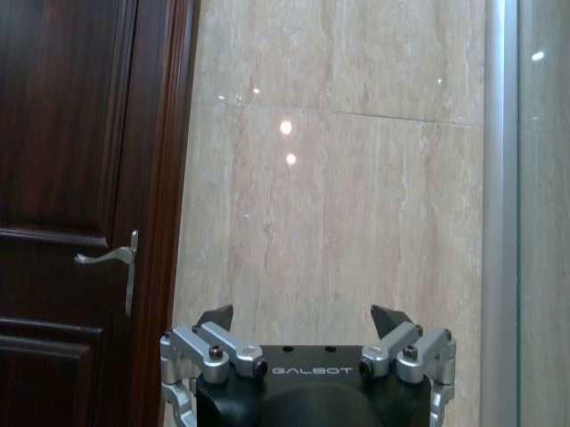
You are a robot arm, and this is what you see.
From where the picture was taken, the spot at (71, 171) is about 615 mm away.
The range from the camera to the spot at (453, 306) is 465 mm.
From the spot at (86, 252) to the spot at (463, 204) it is 720 mm.
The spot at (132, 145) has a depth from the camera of 614 mm.
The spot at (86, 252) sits 594 mm from the camera.
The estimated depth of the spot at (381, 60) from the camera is 506 mm.
